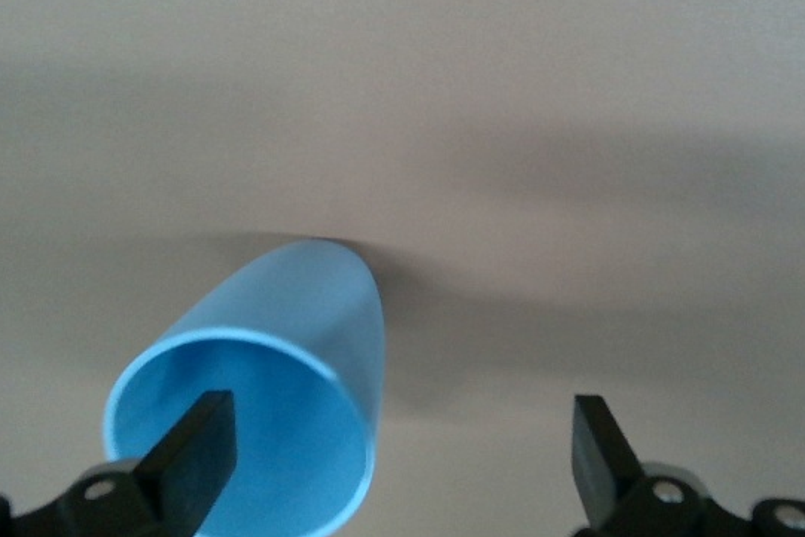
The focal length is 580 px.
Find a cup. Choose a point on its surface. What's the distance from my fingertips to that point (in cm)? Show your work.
Where the fingertips would meet: at (409, 408), depth ≈ 16.4 cm
Cup: at (286, 336), depth ≈ 15.9 cm
Ahead = object depth − fingertip depth = 15.9 − 16.4 = -0.5 cm
Right of the fingertips ≈ -3.4 cm
Down from the fingertips ≈ -2.1 cm
Straight-line distance = √(ahead² + right² + down²) = √((-0.5)² + (-3.4)² + (-2.1)²) = 4.0 cm
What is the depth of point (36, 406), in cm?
28.5
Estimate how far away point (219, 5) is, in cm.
22.5
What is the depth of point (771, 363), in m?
0.271
